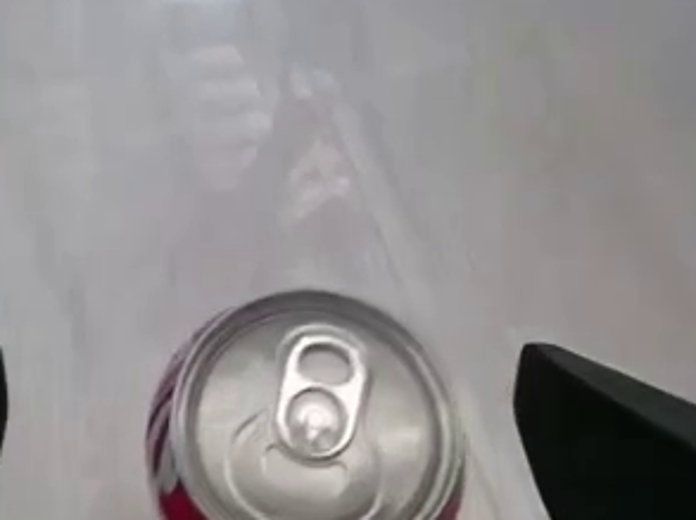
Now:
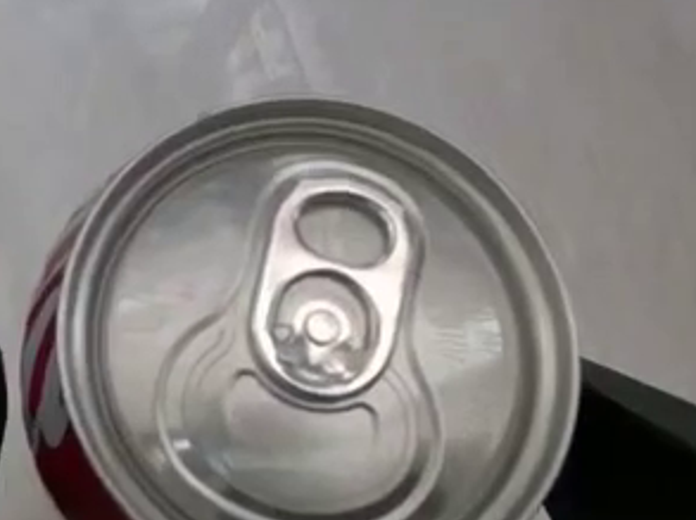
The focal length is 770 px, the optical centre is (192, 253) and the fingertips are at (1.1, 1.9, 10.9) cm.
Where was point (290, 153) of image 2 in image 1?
[298, 319]
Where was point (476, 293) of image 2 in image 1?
[403, 398]
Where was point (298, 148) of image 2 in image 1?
[302, 316]
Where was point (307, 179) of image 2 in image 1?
[306, 335]
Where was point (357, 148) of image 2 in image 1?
[336, 316]
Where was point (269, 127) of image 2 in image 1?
[285, 305]
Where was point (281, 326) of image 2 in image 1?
[292, 419]
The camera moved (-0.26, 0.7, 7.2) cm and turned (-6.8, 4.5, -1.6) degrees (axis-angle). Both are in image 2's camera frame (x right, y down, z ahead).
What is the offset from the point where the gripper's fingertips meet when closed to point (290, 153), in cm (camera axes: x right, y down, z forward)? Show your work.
In image 1: (298, 319)
Lens distortion: small
Without the rotation = (298, 319) rotated by (6.8, -4.5, 1.6) degrees = (236, 229)
Parallax in y = 229 - 153 = 76 px
Pixels from centre = 229 - 253 = -24 px
Depth = (focal length * move down - pixels from centre * move ahead) / parallax = (770 * 0.7 - (-24) * 7.2) / 76 = (539 - (-172.8)) / 76 = 711.8 / 76 = 9.4 cm
Right of the camera = (x - centre x) * depth / focal length = (290 - 192) * 9.4 / 770 = 1.2 cm
Down from the camera = (y - centre y) * depth / focal length = (153 - 253) * 9.4 / 770 = -1.2 cm
Offset = (right, down, depth) - fingertips = (1.2, -1.2, 9.4) - (1.1, 1.9, 10.9) = (0.1, -3.1, -1.5) cm
Would the fingertips close on that exact spot? no
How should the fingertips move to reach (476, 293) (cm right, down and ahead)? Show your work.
In image 1: (403, 398)
Lens distortion: small
Without the rotation = (403, 398) rotated by (6.8, -4.5, 1.6) degrees = (334, 308)
Parallax in x = 334 - 476 = -142 px
Pixels from centre = 334 - 192 = 142 px
Depth = (focal length * move right - pixels from centre * move ahead) / parallax = (770 * (-0.26) - 142 * 7.2) / (-142) = (-200.2 - 1022.4) / (-142) = -1222.6 / (-142) = 8.6 cm
Right of the camera = (x - centre x) * depth / focal length = (476 - 192) * 8.6 / 770 = 3.2 cm
Down from the camera = (y - centre y) * depth / focal length = (293 - 253) * 8.6 / 770 = 0.4 cm
Offset = (right, down, depth) - fingertips = (3.2, 0.4, 8.6) - (1.1, 1.9, 10.9) = (2.1, -1.5, -2.3) cm
Would the fingertips close on that exact spot? no
